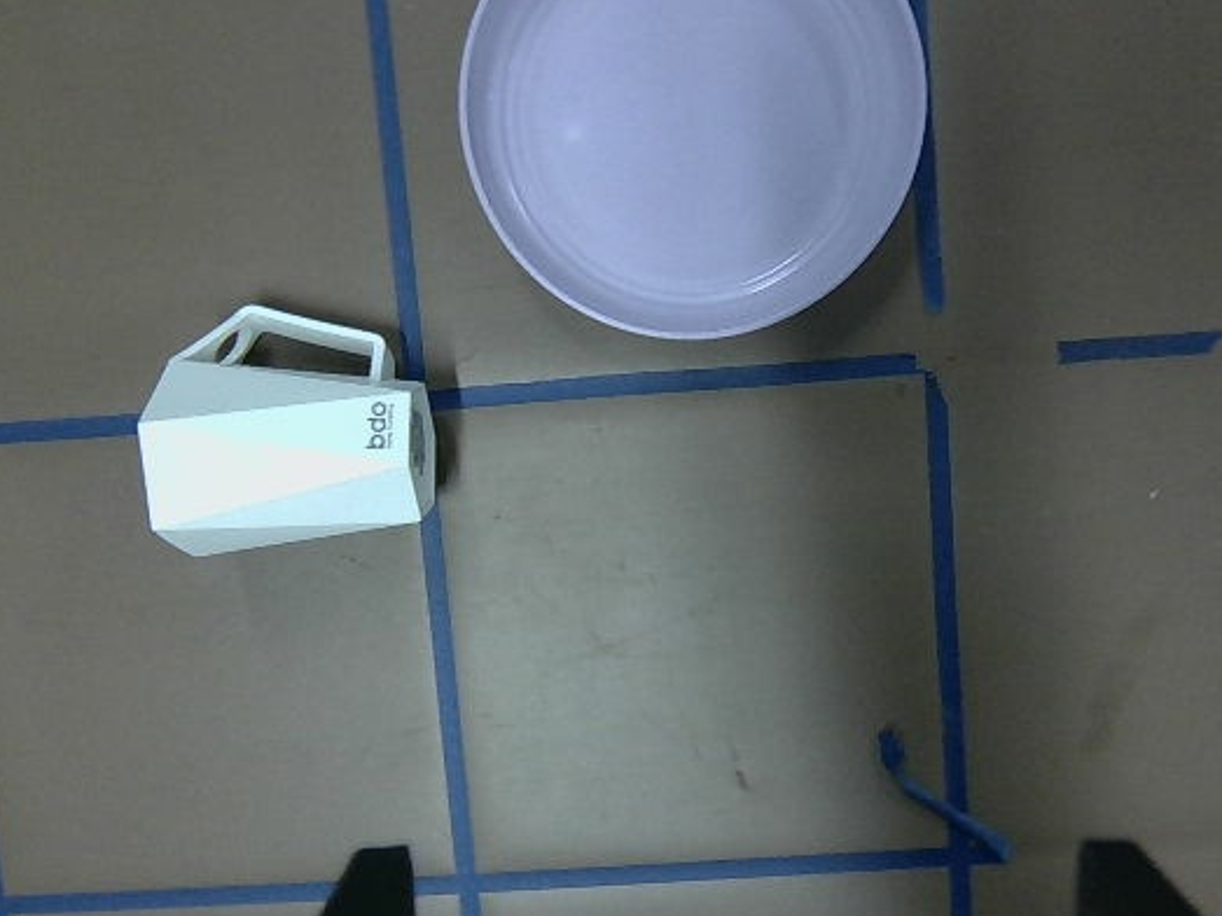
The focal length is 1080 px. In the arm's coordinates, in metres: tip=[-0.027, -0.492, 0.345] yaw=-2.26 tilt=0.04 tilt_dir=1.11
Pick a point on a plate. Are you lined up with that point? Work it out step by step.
Plate: pixel (695, 75)
Spot straight below the gripper: (723, 503)
Gap right in the picture ≈ -0.012 m
Gap up in the picture ≈ 0.192 m
Picture right, in the arm's axes = (cos(yaw), sin(yaw)) = (cos(-2.26), sin(-2.26)) = (-0.636, -0.772)
Picture up, in the arm's axes = (-sin(yaw), cos(yaw)) = (0.772, -0.636)
Move = gap right × picture right + gap up × picture up = -0.012 × (-0.636, -0.772) + 0.192 × (0.772, -0.636) = (0.156, -0.113) m
Goal = tip + move = (-0.027, -0.492) + (0.156, -0.113) = (0.129, -0.605) m
Distance to move = √(0.156² + (-0.113)²) = 0.193 m
Lined up (within 0.02 m)? 0.193 ≥ 0.02, so no
